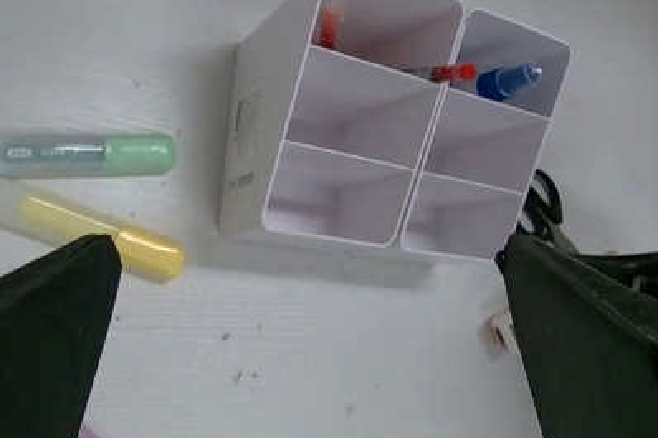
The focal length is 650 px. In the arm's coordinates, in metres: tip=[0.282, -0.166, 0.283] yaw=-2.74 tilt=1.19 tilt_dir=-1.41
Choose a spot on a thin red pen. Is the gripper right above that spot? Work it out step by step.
Thin red pen: pixel (452, 73)
Spot straight below the gripper: (85, 296)
Offset right in the image ≈ 0.170 m
Offset up in the image ≈ 0.128 m
Image right, in the arm's axes = (cos(yaw), sin(yaw)) = (cos(-2.74), sin(-2.74)) = (-0.920, -0.391)
Image up, in the arm's axes = (-sin(yaw), cos(yaw)) = (0.391, -0.920)
Move = offset right × image right + offset up × image up = 0.170 × (-0.920, -0.391) + 0.128 × (0.391, -0.920) = (-0.106, -0.184) m
New position = tip + move = (0.282, -0.166) + (-0.106, -0.184) = (0.176, -0.350) m
Distance to move = √((-0.106)² + (-0.184)²) = 0.212 m
Lined up (within 0.02 m)? 0.212 ≥ 0.02, so no
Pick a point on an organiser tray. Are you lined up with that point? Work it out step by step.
Organiser tray: pixel (252, 139)
Spot straight below the gripper: (85, 296)
Offset right in the image ≈ 0.081 m
Offset up in the image ≈ 0.095 m
Image right, in the arm's axes = (cos(yaw), sin(yaw)) = (cos(-2.74), sin(-2.74)) = (-0.920, -0.391)
Image up, in the arm's axes = (-sin(yaw), cos(yaw)) = (0.391, -0.920)
Move = offset right × image right + offset up × image up = 0.081 × (-0.920, -0.391) + 0.095 × (0.391, -0.920) = (-0.037, -0.119) m
New position = tip + move = (0.282, -0.166) + (-0.037, -0.119) = (0.245, -0.285) m
Distance to move = √((-0.037)² + (-0.119)²) = 0.125 m
Lined up (within 0.02 m)? 0.125 ≥ 0.02, so no
